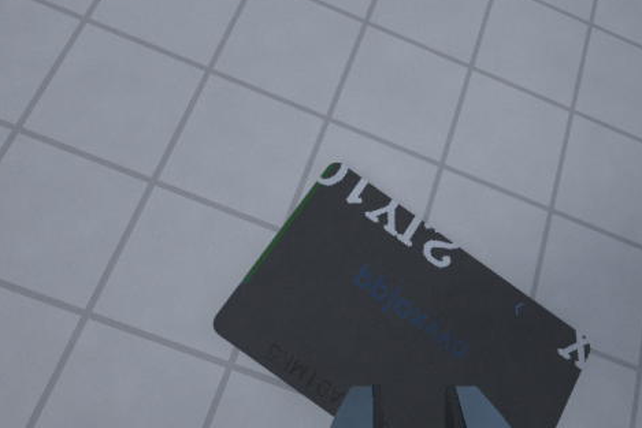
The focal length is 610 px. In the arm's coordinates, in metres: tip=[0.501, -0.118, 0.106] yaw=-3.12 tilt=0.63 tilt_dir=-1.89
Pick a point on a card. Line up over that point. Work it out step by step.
Card: pixel (396, 315)
Where the gripper would land if it went straight down: (377, 402)
Gap right in the image ≈ 0.004 m
Gap up in the image ≈ 0.021 m
Image right, in the arm's axes = (cos(yaw), sin(yaw)) = (cos(-3.12), sin(-3.12)) = (-1.000, -0.022)
Image up, in the arm's axes = (-sin(yaw), cos(yaw)) = (0.022, -1.000)
Move = gap right × image right + gap up × image up = 0.004 × (-1.000, -0.022) + 0.021 × (0.022, -1.000) = (-0.004, -0.021) m
Target = tip + move = (0.501, -0.118) + (-0.004, -0.021) = (0.497, -0.139) m
Length of the move = √((-0.004)² + (-0.021)²) = 0.021 m
Lined up before the move (within 0.02 m)? 0.021 ≥ 0.02, so no
